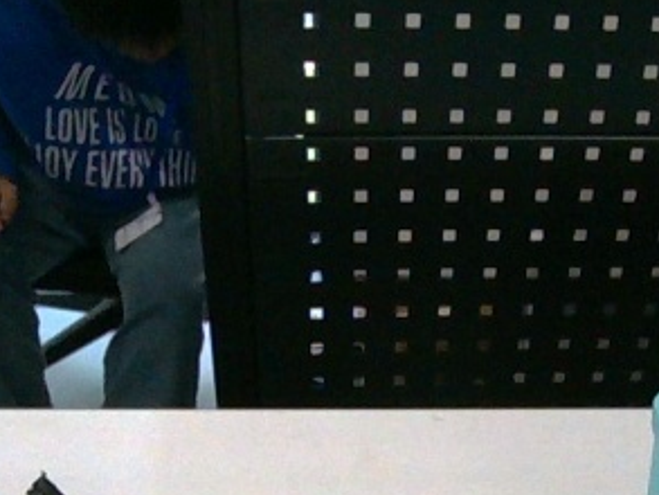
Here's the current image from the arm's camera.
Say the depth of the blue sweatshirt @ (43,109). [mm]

Maybe 1126 millimeters.

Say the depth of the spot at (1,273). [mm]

Maybe 1138 millimeters.

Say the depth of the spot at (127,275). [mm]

Maybe 1184 millimeters.

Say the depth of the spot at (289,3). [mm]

Maybe 688 millimeters.

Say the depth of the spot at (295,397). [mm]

Maybe 830 millimeters.

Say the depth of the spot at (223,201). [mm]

Maybe 752 millimeters.

